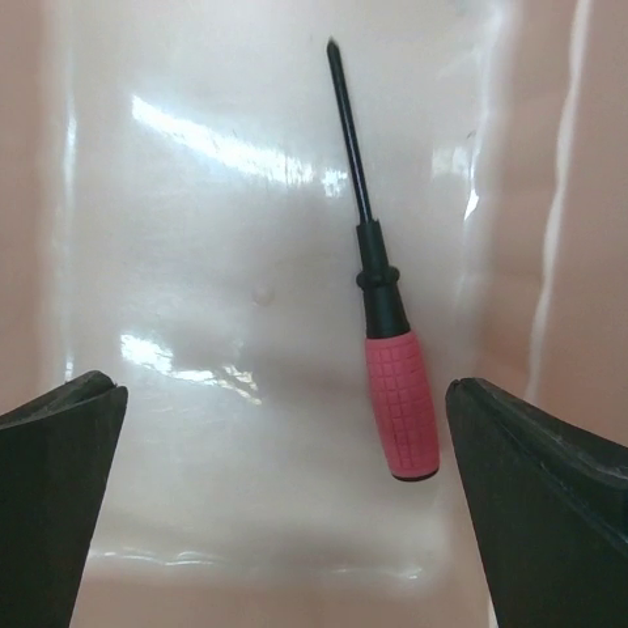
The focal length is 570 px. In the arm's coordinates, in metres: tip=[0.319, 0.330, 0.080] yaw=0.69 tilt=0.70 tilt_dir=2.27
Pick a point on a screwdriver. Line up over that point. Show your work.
Screwdriver: at (397, 378)
Where the gripper would land: (285, 329)
Offset right in the image ≈ 0.041 m
Offset up in the image ≈ -0.016 m
Image right, in the arm's axes = (cos(yaw), sin(yaw)) = (cos(0.69), sin(0.69)) = (0.771, 0.637)
Image up, in the arm's axes = (-sin(yaw), cos(yaw)) = (-0.637, 0.771)
Move = offset right × image right + offset up × image up = 0.041 × (0.771, 0.637) + (-0.016) × (-0.637, 0.771) = (0.042, 0.014) m
Goal = tip + move = (0.319, 0.330) + (0.042, 0.014) = (0.361, 0.344) m
Length of the move = √(0.042² + 0.014²) = 0.044 m
Lined up already (within 0.02 m)? 0.044 ≥ 0.02, so no
